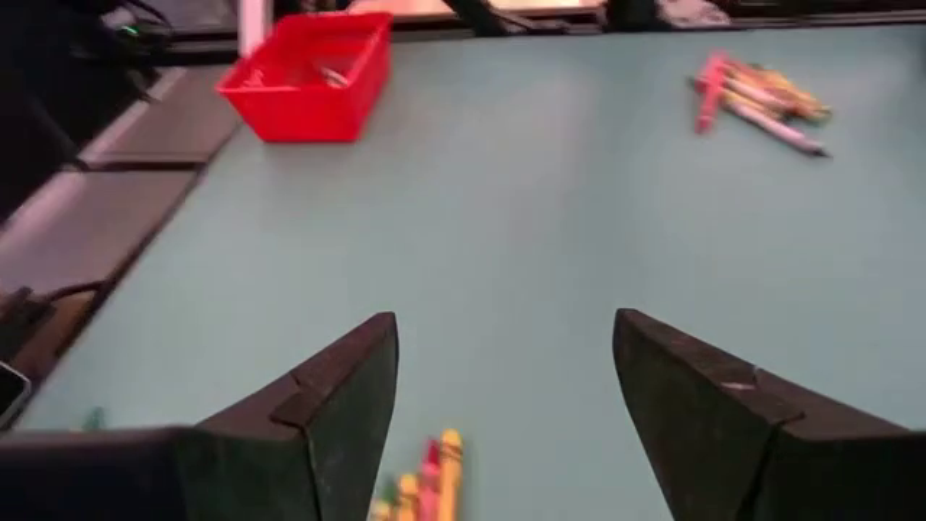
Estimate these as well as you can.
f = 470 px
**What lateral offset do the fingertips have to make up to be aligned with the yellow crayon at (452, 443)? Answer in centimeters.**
left: 1.5 centimeters

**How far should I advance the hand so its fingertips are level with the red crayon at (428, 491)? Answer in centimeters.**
5.4 centimeters

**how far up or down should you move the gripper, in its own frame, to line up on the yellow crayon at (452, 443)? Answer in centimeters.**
down: 9.7 centimeters

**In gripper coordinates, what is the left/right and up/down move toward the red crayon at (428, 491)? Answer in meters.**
left: 0.024 meters, down: 0.106 meters

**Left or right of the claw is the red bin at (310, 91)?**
left

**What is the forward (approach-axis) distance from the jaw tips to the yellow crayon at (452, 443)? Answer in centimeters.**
7.2 centimeters

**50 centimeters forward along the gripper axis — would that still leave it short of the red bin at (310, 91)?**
no

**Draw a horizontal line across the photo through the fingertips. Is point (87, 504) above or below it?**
below

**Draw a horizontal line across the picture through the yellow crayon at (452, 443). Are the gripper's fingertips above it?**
yes

